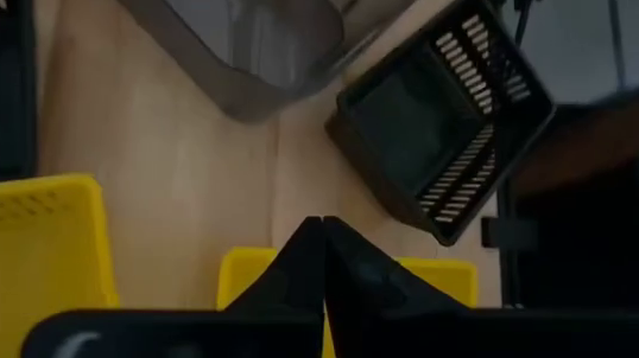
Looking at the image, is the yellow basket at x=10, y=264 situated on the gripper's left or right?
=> left
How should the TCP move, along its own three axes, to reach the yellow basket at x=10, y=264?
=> left: 15.9 cm, down: 6.2 cm, forward: 7.6 cm
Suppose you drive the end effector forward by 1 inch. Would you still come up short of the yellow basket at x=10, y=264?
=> yes
